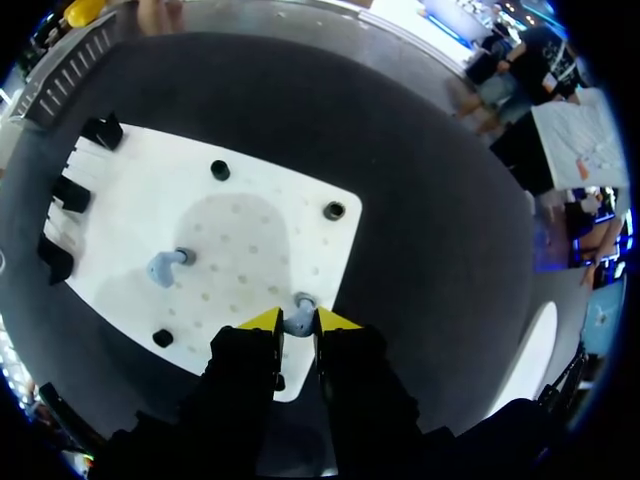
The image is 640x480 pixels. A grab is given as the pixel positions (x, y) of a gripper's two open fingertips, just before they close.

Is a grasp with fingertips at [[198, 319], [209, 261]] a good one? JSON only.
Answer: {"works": false, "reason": "misses"}

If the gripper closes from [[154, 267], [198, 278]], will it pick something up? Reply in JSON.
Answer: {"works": true}

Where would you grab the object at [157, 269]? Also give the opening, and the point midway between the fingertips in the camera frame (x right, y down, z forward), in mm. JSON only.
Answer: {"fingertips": [[173, 318], [183, 215]], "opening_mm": 65, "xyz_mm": [-80, 21, 110]}

